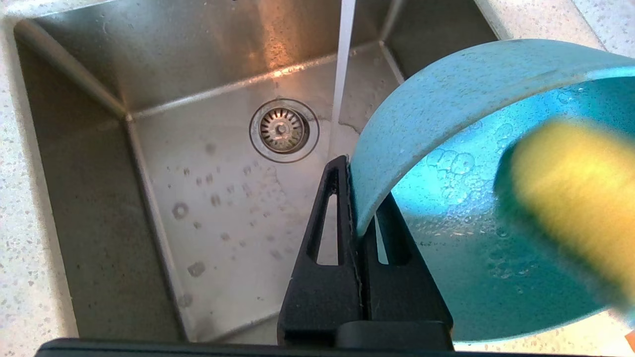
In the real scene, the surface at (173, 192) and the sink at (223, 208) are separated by 0.08m, point to point.
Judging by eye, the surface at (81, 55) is 0.39m from the camera.
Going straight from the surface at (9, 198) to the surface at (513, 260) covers 0.38m.
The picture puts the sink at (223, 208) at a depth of 0.50m.
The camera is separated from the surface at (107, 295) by 0.32m.
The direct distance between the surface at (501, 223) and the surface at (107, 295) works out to 0.36m.
